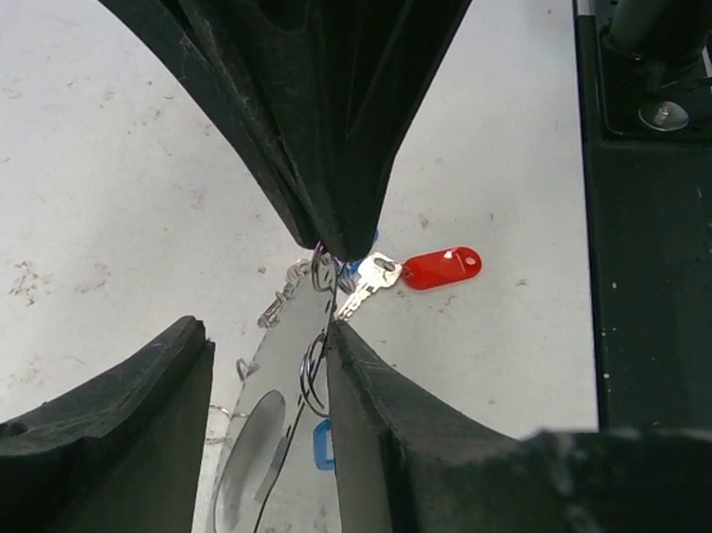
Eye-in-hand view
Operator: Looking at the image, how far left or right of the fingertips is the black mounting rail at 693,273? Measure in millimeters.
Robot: 238mm to the right
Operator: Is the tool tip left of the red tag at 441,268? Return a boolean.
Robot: True
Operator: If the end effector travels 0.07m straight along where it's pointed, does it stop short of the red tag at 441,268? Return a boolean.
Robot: True
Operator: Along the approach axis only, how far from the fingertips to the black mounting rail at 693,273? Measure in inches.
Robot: 4.6in
